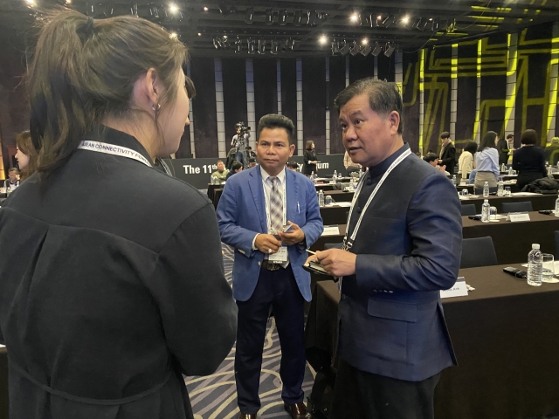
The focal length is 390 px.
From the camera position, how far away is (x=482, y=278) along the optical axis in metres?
2.12

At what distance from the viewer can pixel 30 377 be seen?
2.37 ft

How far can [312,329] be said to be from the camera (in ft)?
6.50

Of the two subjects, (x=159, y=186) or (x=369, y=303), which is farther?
(x=369, y=303)

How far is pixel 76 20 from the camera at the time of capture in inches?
26.3

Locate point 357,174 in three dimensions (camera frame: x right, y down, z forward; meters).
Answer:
(1.44, -0.65, 7.15)

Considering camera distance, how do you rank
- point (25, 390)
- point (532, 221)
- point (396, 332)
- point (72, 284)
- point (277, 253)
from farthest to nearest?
point (532, 221)
point (277, 253)
point (396, 332)
point (25, 390)
point (72, 284)

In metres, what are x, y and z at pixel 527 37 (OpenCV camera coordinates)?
(6.69, -4.64, 10.48)

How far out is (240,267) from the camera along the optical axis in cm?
196

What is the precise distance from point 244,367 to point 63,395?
4.64ft

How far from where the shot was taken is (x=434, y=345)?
1271mm

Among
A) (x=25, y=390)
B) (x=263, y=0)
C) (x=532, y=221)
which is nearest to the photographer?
(x=25, y=390)

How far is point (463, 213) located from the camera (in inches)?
169

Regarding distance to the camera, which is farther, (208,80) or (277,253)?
(208,80)

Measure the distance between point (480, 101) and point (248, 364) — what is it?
1238 cm

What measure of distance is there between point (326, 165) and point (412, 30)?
432cm

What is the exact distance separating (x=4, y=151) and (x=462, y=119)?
1336 cm

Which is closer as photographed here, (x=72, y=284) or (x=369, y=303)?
(x=72, y=284)

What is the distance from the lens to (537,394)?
193 cm

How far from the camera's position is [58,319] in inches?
25.4

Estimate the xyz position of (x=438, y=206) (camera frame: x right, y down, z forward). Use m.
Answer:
(0.48, -0.01, 1.18)

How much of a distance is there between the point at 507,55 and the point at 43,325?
43.4 ft

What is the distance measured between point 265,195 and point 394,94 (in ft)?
2.99
